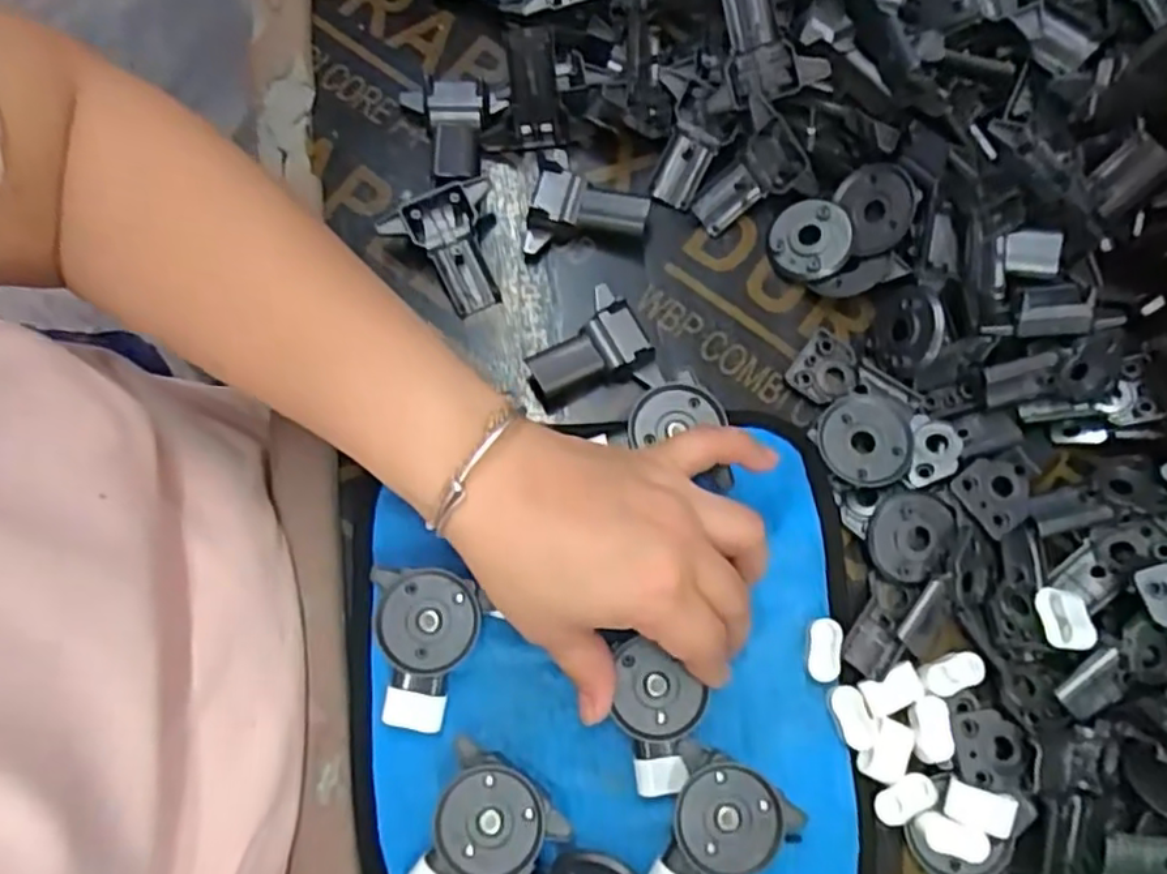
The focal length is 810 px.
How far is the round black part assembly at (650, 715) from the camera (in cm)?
33.8
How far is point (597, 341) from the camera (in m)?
0.377
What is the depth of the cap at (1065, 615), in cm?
35.6
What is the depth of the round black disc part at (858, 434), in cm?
37.2
